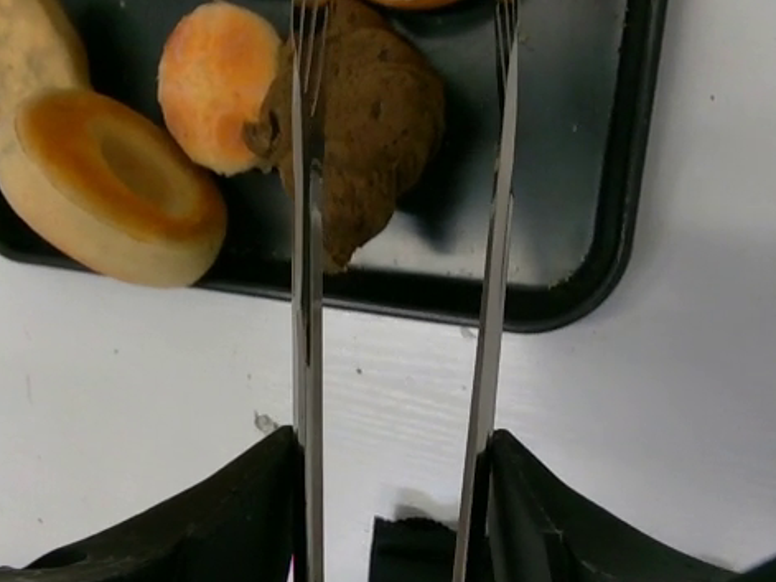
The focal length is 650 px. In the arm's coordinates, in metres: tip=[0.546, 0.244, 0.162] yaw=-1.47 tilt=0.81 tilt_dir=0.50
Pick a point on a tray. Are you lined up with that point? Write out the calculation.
Tray: at (592, 20)
Going straight down, the gripper lands at: (528, 360)
Gap right in the picture ≈ 0.022 m
Gap up in the picture ≈ 0.131 m
Picture right, in the arm's axes = (cos(yaw), sin(yaw)) = (cos(-1.47), sin(-1.47)) = (0.101, -0.995)
Picture up, in the arm's axes = (-sin(yaw), cos(yaw)) = (0.995, 0.101)
Move = gap right × picture right + gap up × picture up = 0.022 × (0.101, -0.995) + 0.131 × (0.995, 0.101) = (0.133, -0.009) m
Target = tip + move = (0.546, 0.244) + (0.133, -0.009) = (0.679, 0.235) m
Distance to move = √(0.133² + (-0.009)²) = 0.133 m
Lined up (within 0.02 m)? 0.133 ≥ 0.02, so no
